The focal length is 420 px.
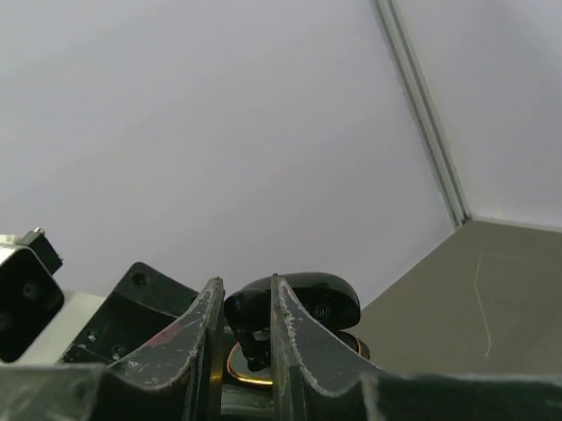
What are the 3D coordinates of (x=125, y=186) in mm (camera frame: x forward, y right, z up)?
(587, -222, 35)

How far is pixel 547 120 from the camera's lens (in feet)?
2.116

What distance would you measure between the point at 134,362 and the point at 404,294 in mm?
709

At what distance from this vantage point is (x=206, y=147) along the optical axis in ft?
2.091

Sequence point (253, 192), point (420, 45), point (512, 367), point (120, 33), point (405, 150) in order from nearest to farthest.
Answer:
1. point (512, 367)
2. point (120, 33)
3. point (253, 192)
4. point (420, 45)
5. point (405, 150)

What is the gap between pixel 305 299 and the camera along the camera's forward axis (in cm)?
14.7

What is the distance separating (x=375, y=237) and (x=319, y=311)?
68.0cm

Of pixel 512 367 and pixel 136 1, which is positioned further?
pixel 136 1

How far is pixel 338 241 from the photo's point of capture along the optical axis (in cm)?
76.6

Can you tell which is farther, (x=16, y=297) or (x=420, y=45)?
(x=420, y=45)

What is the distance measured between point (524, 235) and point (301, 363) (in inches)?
30.24

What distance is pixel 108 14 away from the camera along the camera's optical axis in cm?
55.6

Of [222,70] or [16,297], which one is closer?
[16,297]

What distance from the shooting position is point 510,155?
0.729 metres

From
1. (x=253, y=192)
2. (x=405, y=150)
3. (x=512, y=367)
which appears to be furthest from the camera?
(x=405, y=150)

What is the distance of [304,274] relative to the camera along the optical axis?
155 millimetres

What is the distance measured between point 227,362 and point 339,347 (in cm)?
8.5

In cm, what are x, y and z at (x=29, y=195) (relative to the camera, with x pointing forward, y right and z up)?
(53.1, -33.2, 2.0)

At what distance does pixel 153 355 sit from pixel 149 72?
1.897ft

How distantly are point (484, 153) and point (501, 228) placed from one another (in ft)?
0.462

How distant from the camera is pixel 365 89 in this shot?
2.500 feet

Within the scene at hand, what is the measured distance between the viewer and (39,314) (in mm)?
190

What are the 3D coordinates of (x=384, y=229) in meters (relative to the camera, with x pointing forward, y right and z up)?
(0.814, 0.198, -0.038)
